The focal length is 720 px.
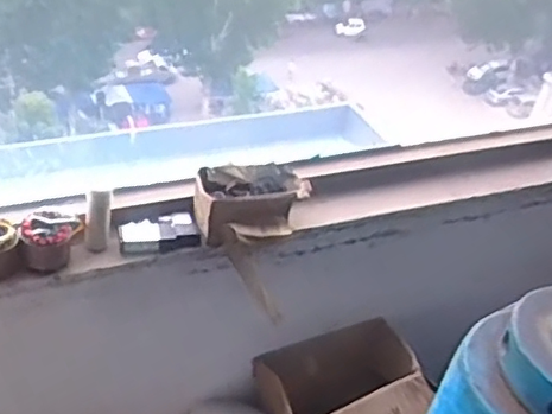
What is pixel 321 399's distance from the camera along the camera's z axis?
1.25 metres

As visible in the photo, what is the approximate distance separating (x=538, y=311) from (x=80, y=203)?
75.9cm

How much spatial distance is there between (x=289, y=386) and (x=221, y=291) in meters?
0.23

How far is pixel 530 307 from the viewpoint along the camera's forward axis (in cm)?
36.4

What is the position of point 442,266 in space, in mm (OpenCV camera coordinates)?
(294, 105, 1354)

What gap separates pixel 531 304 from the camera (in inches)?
14.43

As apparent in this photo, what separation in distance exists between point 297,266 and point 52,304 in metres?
0.39

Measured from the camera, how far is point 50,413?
1.14 m

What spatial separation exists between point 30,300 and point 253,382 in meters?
0.48

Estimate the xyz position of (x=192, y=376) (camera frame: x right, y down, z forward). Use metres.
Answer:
(-0.147, 0.293, 1.247)

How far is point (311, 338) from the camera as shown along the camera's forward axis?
1.26 metres

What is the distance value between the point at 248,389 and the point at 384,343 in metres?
0.25

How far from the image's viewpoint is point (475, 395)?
13.88 inches

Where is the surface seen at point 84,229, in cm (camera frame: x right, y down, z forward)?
(-27.4, 3.2, 99.9)

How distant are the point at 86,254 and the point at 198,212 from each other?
179mm

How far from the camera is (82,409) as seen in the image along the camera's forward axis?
3.870ft

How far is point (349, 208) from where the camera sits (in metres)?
1.21

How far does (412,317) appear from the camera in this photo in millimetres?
1357
